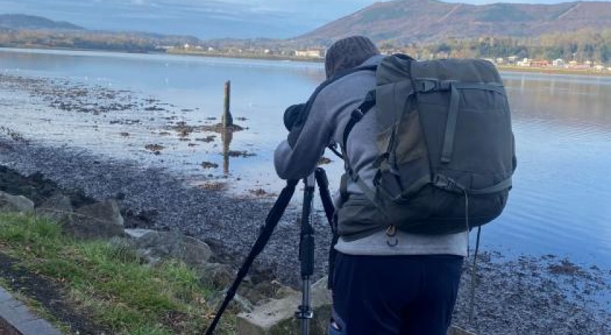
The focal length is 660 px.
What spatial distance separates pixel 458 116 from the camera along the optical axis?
2357 mm

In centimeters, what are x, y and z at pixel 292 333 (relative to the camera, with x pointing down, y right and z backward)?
(95, -8, -381)

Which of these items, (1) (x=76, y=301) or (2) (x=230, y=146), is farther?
(2) (x=230, y=146)

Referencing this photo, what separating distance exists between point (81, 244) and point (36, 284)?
1293 millimetres

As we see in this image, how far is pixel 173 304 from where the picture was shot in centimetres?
457

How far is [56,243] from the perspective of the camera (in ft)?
18.6

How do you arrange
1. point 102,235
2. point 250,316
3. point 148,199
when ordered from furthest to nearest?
1. point 148,199
2. point 102,235
3. point 250,316

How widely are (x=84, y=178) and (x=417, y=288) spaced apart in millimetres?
15566

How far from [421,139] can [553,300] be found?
30.4 ft

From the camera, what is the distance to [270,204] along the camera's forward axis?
1549 cm

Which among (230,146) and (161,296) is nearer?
(161,296)

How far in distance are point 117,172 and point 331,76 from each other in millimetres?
15943

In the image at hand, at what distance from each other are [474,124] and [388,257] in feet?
1.89

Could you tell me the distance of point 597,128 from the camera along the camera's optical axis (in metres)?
34.9

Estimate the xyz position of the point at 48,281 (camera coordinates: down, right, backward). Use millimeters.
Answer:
(786, -1775, -4590)

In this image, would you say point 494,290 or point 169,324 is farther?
point 494,290

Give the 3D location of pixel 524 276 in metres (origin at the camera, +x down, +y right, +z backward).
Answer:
(1.91, 3.86, -11.70)

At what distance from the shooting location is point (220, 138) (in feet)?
88.5

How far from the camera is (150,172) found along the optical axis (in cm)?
1838

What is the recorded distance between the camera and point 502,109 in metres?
2.48

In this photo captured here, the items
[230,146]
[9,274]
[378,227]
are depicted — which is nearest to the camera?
[378,227]

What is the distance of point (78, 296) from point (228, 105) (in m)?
25.4

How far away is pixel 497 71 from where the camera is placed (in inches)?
101
